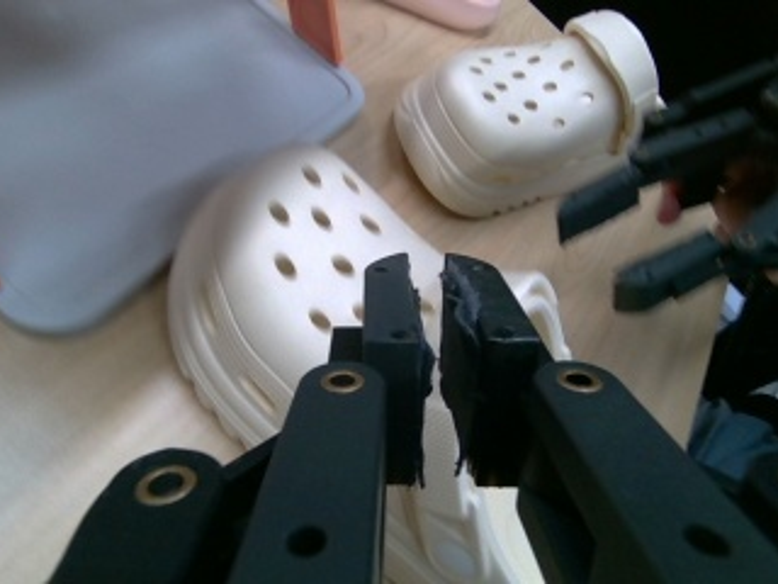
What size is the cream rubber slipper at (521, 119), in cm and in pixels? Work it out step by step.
Real size: about 16.0 cm
Edge pixels: (409, 155), (655, 78)
Size in pixels = sqrt((655 - 409)^2 + (155 - 78)^2) = 258 px
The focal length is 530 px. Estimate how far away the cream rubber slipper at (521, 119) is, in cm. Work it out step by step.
Depth = focal length * real size / size in pixels = 530 * 16.0 / 258 = 32.9 cm
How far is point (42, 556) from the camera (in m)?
0.176
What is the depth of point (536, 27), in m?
0.516
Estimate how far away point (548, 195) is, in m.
0.385
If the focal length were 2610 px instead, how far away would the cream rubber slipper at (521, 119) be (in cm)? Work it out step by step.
Depth = focal length * real size / size in pixels = 2610 * 16.0 / 258 = 161.9 cm
